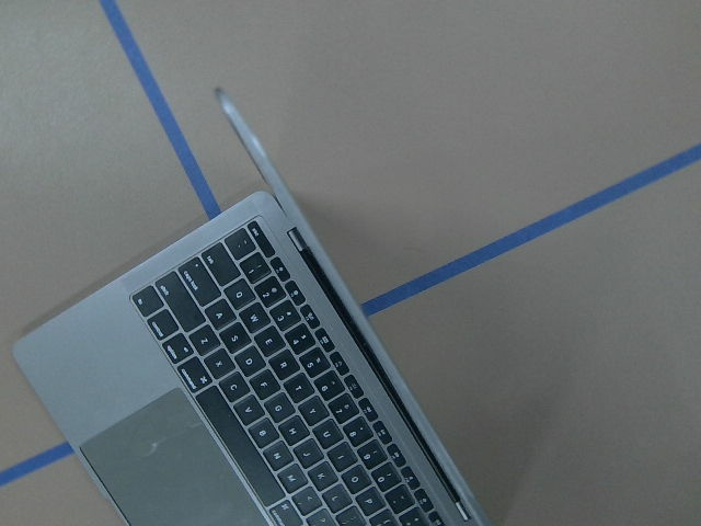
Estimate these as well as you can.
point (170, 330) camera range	35.0 centimeters.
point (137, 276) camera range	35.1 centimeters.
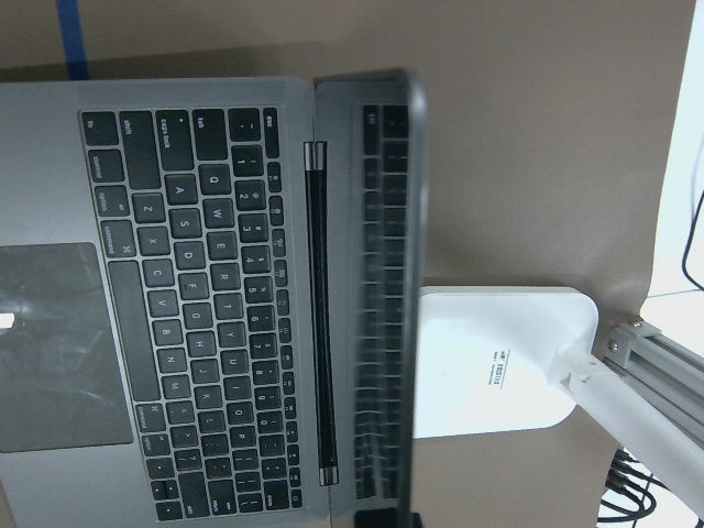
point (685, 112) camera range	37.2 centimeters.
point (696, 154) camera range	38.7 centimeters.
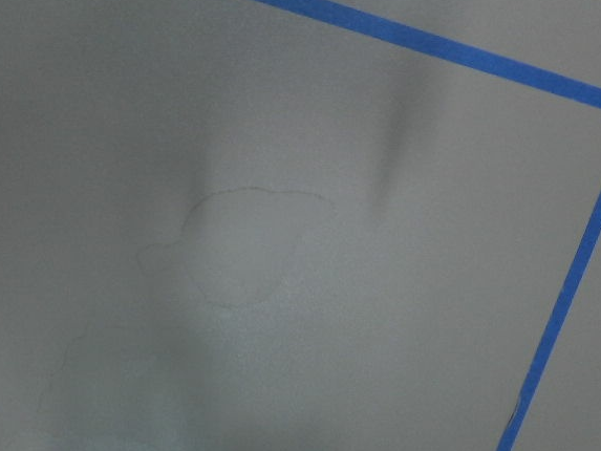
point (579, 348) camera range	30.8 centimeters.
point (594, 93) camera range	26.8 centimeters.
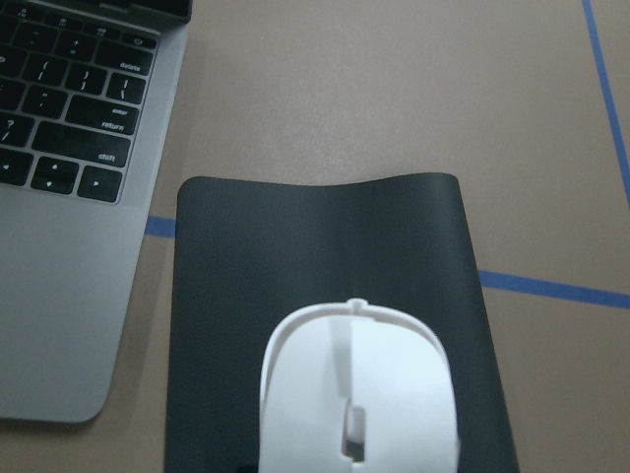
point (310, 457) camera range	14.1 centimeters.
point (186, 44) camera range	27.5 centimeters.
